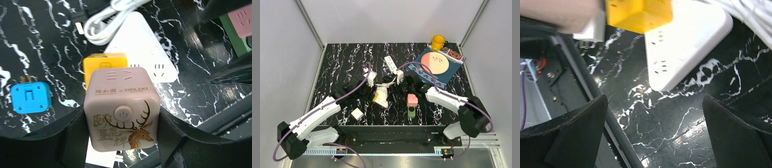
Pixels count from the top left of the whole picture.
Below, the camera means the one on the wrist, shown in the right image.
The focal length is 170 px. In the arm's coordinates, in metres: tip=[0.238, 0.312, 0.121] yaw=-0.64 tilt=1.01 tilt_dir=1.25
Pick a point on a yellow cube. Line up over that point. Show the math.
Yellow cube: pixel (638, 1)
Spot straight below the gripper: (688, 93)
Gap right in the image: about -0.024 m
Gap up in the image: about 0.101 m
Image right, in the arm's axes = (cos(yaw), sin(yaw)) = (cos(-0.64), sin(-0.64)) = (0.802, -0.597)
Image up, in the arm's axes = (-sin(yaw), cos(yaw)) = (0.597, 0.802)
Move = gap right * image right + gap up * image up = -0.024 * (0.802, -0.597) + 0.101 * (0.597, 0.802) = (0.041, 0.095) m
Target = tip + move = (0.238, 0.312) + (0.041, 0.095) = (0.279, 0.407) m
Distance to move = sqrt(0.041^2 + 0.095^2) = 0.103 m
Lined up already (within 0.02 m)? 0.103 >= 0.02, so no
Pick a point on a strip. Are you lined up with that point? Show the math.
Strip: pixel (689, 37)
Spot straight below the gripper: (688, 93)
Gap right in the image: about 0.016 m
Gap up in the image: about 0.071 m
Image right, in the arm's axes = (cos(yaw), sin(yaw)) = (cos(-0.64), sin(-0.64)) = (0.802, -0.597)
Image up, in the arm's axes = (-sin(yaw), cos(yaw)) = (0.597, 0.802)
Move = gap right * image right + gap up * image up = 0.016 * (0.802, -0.597) + 0.071 * (0.597, 0.802) = (0.055, 0.047) m
Target = tip + move = (0.238, 0.312) + (0.055, 0.047) = (0.293, 0.359) m
Distance to move = sqrt(0.055^2 + 0.047^2) = 0.072 m
Lined up (within 0.02 m)? 0.072 >= 0.02, so no
